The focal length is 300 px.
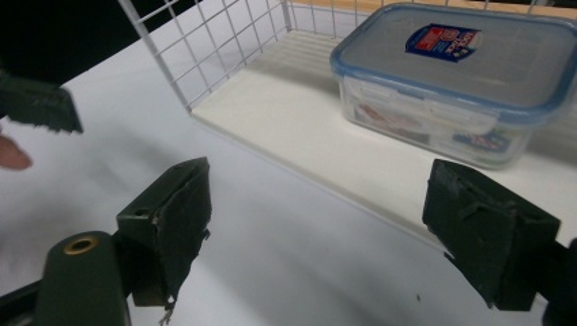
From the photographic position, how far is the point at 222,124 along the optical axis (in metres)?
0.25

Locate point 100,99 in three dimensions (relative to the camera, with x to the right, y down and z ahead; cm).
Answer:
(-22.1, -7.4, 34.6)

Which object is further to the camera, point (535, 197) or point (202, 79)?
point (202, 79)

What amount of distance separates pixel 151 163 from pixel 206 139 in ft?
0.17

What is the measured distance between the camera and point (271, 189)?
21.3cm

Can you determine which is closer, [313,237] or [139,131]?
[313,237]

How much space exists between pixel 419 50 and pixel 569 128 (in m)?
0.10

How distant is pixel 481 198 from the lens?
74mm

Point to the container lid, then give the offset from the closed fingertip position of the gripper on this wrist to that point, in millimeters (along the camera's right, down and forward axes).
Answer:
[470, 55], offset (92, -66, 51)

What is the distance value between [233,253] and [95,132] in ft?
0.72

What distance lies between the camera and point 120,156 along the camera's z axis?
270mm

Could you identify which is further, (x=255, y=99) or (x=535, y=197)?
(x=255, y=99)

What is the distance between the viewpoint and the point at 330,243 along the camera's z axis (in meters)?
0.18

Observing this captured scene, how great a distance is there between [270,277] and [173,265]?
0.364 ft

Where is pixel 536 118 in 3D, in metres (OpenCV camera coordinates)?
(0.109, -0.019, 0.129)

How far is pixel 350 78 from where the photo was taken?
18.0cm

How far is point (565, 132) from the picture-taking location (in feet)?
0.59

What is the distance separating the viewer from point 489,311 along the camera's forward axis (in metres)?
0.14
